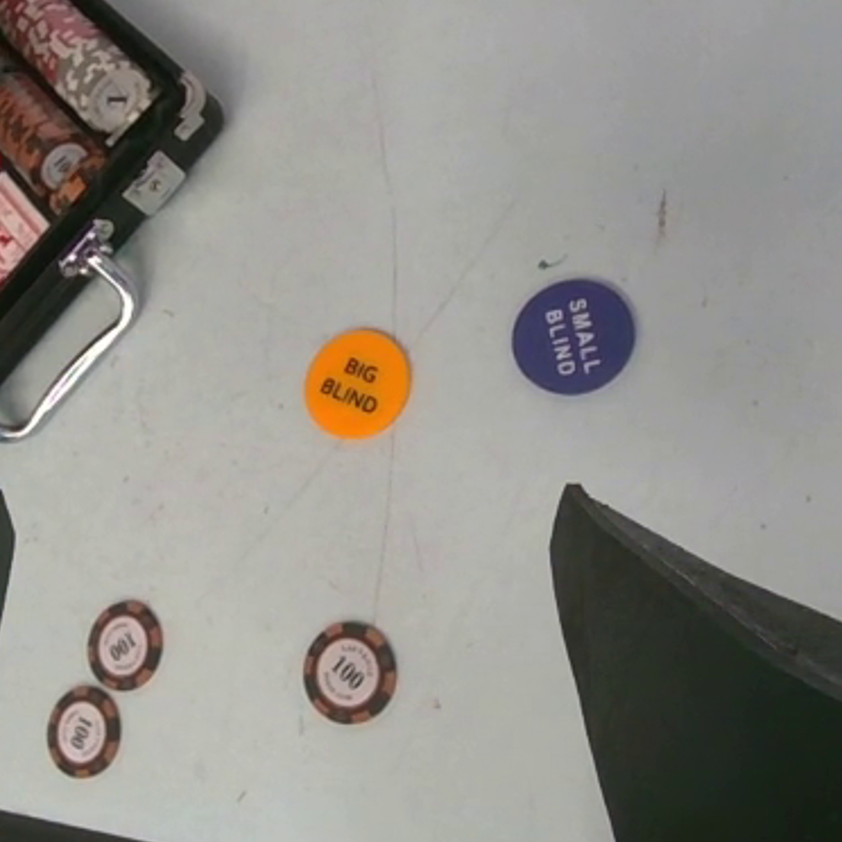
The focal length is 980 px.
Quick check: width of the orange Big Blind button? [centimeters]
Answer:
4.8 centimeters
Estimate depth: the orange Big Blind button. [centimeters]
Answer:
42.9 centimeters
